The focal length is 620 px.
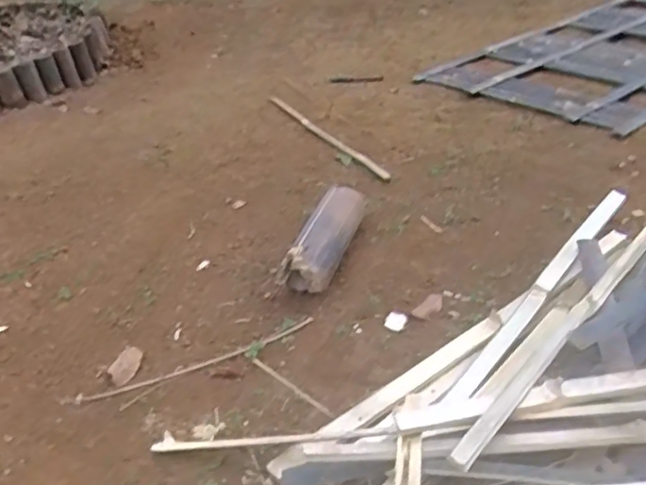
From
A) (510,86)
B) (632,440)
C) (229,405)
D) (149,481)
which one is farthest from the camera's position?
(510,86)

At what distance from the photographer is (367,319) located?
1.26 meters

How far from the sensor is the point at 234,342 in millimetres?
1211

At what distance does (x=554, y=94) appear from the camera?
2.19m

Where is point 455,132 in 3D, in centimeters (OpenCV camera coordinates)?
(42.4, -35.3, 200.3)

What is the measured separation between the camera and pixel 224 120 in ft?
7.10

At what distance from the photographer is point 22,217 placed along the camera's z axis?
67.11 inches

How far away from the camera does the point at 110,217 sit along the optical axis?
1.68m

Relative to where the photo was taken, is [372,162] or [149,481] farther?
[372,162]

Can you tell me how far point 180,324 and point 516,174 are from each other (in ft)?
3.33

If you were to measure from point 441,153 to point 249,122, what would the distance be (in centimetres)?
68.7

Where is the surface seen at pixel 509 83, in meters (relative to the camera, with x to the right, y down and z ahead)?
(0.699, -0.595, 2.332)

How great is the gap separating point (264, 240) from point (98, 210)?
52.9 centimetres

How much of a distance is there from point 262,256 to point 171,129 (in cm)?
92.8

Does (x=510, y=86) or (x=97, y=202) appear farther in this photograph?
(x=510, y=86)

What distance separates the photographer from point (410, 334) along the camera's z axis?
121.7 centimetres

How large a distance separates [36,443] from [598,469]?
875 mm

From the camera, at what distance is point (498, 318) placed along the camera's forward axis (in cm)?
116.5

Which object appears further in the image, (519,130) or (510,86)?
(510,86)

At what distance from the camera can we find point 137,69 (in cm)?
274.0

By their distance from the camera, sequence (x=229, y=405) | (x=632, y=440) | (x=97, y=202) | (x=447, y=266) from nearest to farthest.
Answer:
(x=632, y=440), (x=229, y=405), (x=447, y=266), (x=97, y=202)

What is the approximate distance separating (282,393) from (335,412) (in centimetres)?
11.0

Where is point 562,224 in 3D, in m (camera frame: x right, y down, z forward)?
(0.577, -0.044, 1.500)
